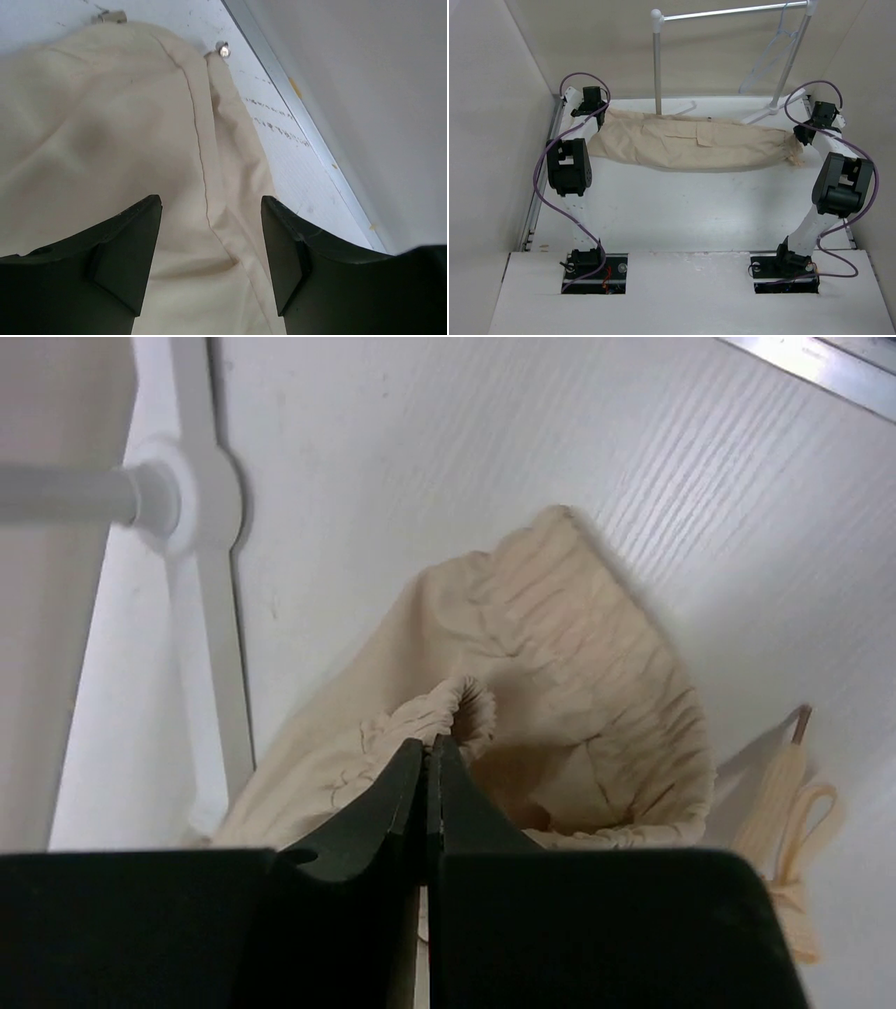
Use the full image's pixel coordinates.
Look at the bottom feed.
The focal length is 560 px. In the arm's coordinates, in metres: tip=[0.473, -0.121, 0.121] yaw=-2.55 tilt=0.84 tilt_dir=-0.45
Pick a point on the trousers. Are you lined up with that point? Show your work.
Trousers: at (560, 673)
Going straight down, the gripper lands at: (496, 715)
Gap right in the image ≈ 0.010 m
Gap up in the image ≈ 0.009 m
Image right, in the arm's axes = (cos(yaw), sin(yaw)) = (cos(-2.55), sin(-2.55)) = (-0.830, -0.558)
Image up, in the arm's axes = (-sin(yaw), cos(yaw)) = (0.558, -0.830)
Move = gap right · image right + gap up · image up = 0.010 · (-0.830, -0.558) + 0.009 · (0.558, -0.830) = (-0.003, -0.013) m
Goal = tip + move = (0.473, -0.121) + (-0.003, -0.013) = (0.470, -0.134) m
Distance to move = √((-0.003)² + (-0.013)²) = 0.013 m
Lined up (within 0.02 m)? 0.013 < 0.02, so yes
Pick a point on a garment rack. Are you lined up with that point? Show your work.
Garment rack: at (180, 498)
Going straight down, the gripper lands at: (496, 715)
Gap right in the image ≈ -0.168 m
Gap up in the image ≈ 0.084 m
Image right, in the arm's axes = (cos(yaw), sin(yaw)) = (cos(-2.55), sin(-2.55)) = (-0.830, -0.558)
Image up, in the arm's axes = (-sin(yaw), cos(yaw)) = (0.558, -0.830)
Move = gap right · image right + gap up · image up = -0.168 · (-0.830, -0.558) + 0.084 · (0.558, -0.830) = (0.186, 0.024) m
Goal = tip + move = (0.473, -0.121) + (0.186, 0.024) = (0.659, -0.097) m
Distance to move = √(0.186² + 0.024²) = 0.188 m
Lined up (within 0.02 m)? 0.188 ≥ 0.02, so no
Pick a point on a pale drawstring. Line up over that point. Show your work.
Pale drawstring: at (798, 829)
Going straight down, the gripper lands at: (496, 715)
Gap right in the image ≈ 0.092 m
Gap up in the image ≈ -0.041 m
Image right, in the arm's axes = (cos(yaw), sin(yaw)) = (cos(-2.55), sin(-2.55)) = (-0.830, -0.558)
Image up, in the arm's axes = (-sin(yaw), cos(yaw)) = (0.558, -0.830)
Move = gap right · image right + gap up · image up = 0.092 · (-0.830, -0.558) + (-0.041) · (0.558, -0.830) = (-0.099, -0.017) m
Goal = tip + move = (0.473, -0.121) + (-0.099, -0.017) = (0.374, -0.138) m
Distance to move = √((-0.099)² + (-0.017)²) = 0.100 m
Lined up to begin with (within 0.02 m)? 0.100 ≥ 0.02, so no
